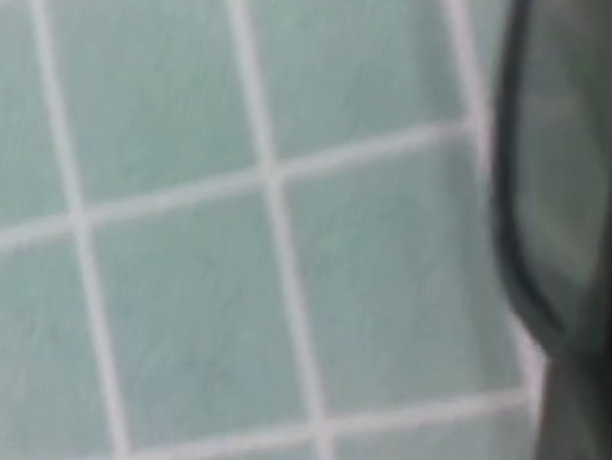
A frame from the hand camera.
dist the spot at pixel (529, 373) to the spot at pixel (397, 51) in millimeters? Format: JSON
Answer:
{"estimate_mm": 62}
distance from camera to the spot at pixel (128, 456) in millimeters? Format: JSON
Answer:
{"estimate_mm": 242}
Along the viewing direction, how far away is the spot at pixel (109, 245) in millimeters? Format: JSON
Answer:
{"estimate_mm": 244}
